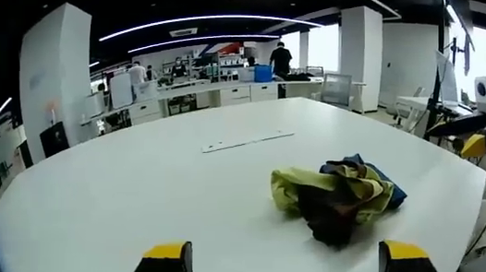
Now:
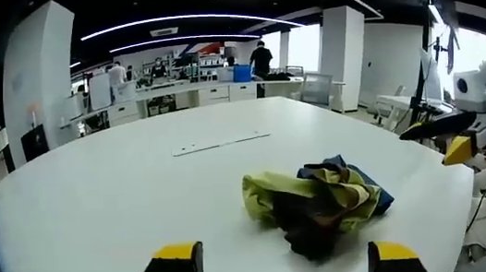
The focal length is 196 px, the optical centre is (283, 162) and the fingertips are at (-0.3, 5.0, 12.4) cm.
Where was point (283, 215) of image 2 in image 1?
[306, 206]
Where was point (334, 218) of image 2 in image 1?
[352, 207]
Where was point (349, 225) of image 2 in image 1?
[365, 216]
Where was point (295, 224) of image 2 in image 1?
[316, 215]
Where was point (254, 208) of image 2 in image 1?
[281, 200]
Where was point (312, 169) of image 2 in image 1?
[334, 165]
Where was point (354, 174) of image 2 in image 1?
[370, 171]
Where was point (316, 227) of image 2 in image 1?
[336, 217]
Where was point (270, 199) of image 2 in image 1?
[295, 192]
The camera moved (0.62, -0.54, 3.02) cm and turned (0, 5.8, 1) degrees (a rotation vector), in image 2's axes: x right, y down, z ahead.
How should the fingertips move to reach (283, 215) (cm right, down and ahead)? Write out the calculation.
Match in image 1: (306, 206)
Lens distortion: too large to triangulate
Depth by eye ≈ 25.7 cm
Right of the camera ≈ 0.0 cm
Down from the camera ≈ 7.1 cm
Offset = (right, down, depth) - fingertips = (0.0, 7.1, 25.7) - (-0.3, 5.0, 12.4) = (0.3, 2.1, 13.3) cm
Between the fingers? no
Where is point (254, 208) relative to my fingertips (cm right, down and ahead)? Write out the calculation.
Match in image 1: (281, 200)
Lens distortion: small
With the camera's turn undone = (281, 200) rotated by (0, -5.8, -1) degrees = (262, 200)
Parallax in x = 262 - 254 = 8 px, too small to triangulate
Depth by eye ≈ 25.7 cm
Right of the camera ≈ -3.9 cm
Down from the camera ≈ 6.2 cm
Offset = (right, down, depth) - fingertips = (-3.9, 6.2, 25.7) - (-0.3, 5.0, 12.4) = (-3.6, 1.2, 13.3) cm
Between the fingers? no
